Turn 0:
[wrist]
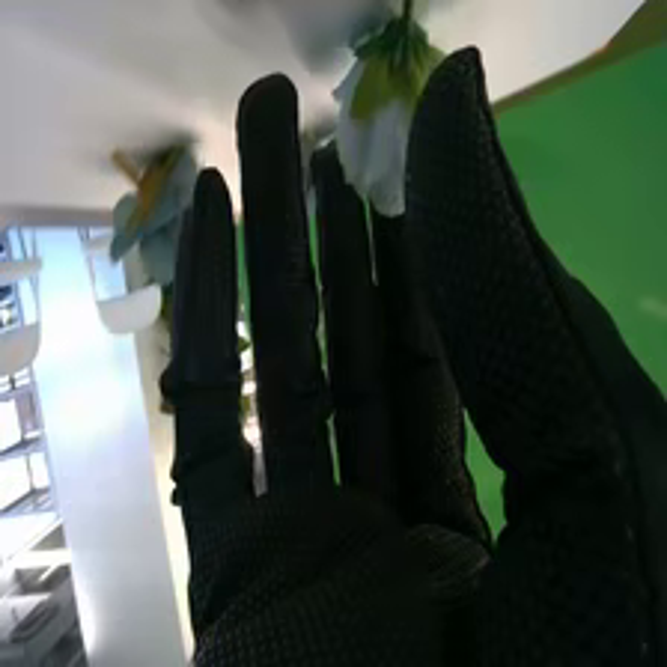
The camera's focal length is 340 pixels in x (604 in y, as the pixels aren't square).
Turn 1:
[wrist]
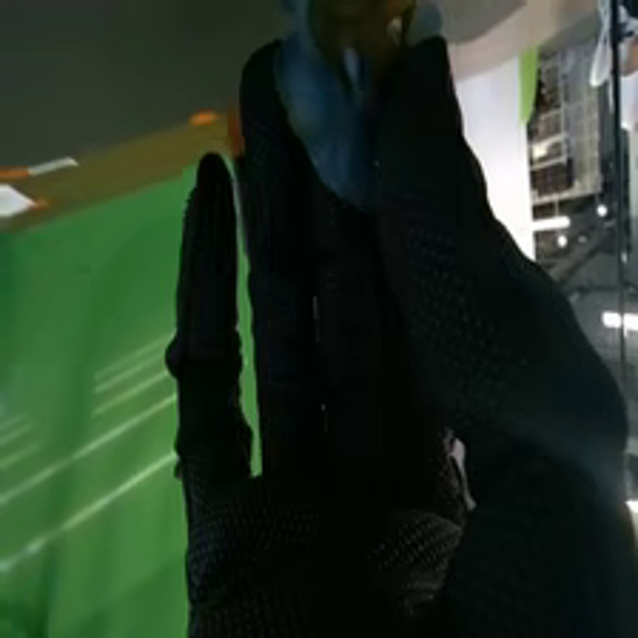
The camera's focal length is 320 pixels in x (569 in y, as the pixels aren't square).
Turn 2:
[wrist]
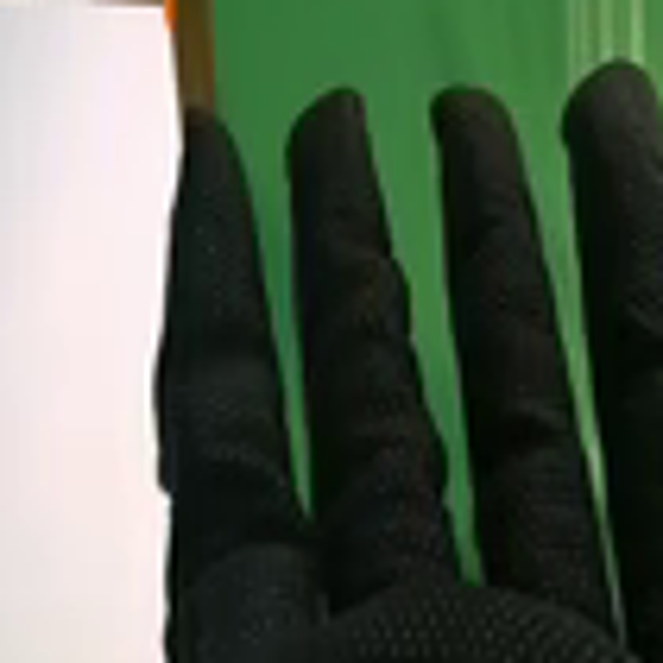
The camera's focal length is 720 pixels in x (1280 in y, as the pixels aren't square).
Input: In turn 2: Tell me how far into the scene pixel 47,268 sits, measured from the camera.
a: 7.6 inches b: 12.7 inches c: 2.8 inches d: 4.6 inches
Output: b
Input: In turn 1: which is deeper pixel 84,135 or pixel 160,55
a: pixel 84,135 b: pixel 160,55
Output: a
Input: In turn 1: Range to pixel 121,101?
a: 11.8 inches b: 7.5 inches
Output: b
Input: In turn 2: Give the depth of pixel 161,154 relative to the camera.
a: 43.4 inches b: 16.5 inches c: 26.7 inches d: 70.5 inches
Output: b
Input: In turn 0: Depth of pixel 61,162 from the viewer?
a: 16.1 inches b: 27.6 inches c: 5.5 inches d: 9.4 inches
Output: c
